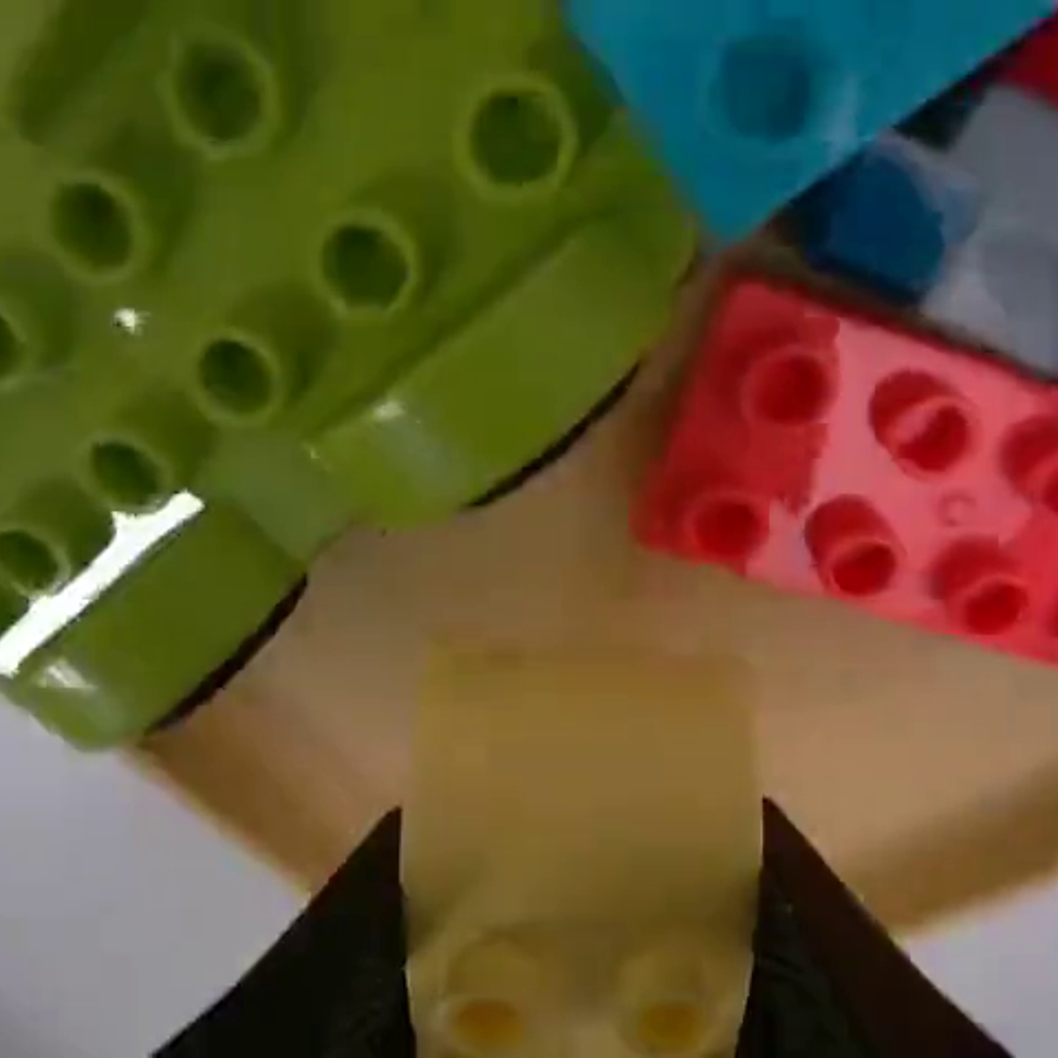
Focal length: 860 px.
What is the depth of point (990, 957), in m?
0.149
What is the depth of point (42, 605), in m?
0.088
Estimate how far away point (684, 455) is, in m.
0.091
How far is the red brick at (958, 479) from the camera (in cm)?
9.6
